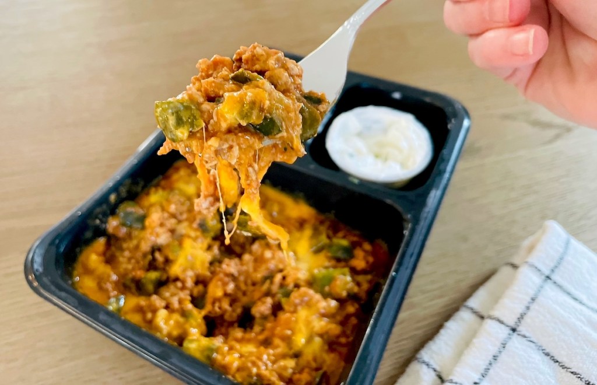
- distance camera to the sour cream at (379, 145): 376 millimeters
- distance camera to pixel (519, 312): 300 millimeters
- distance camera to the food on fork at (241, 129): 279 millimeters
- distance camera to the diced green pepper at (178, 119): 270 millimeters
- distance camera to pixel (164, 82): 438 millimeters
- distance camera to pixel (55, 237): 300 millimeters
